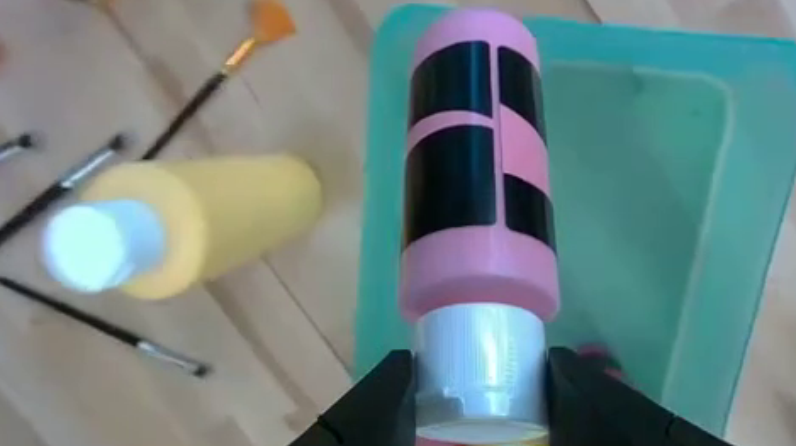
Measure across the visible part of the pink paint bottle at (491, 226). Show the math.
Real size ≈ 3.0 cm
Opposite edges: (404, 226), (552, 226)
Apparent size = 552 − 404 = 148 px
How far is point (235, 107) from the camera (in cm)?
31.5
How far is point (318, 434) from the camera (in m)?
0.070
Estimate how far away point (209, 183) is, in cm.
20.8
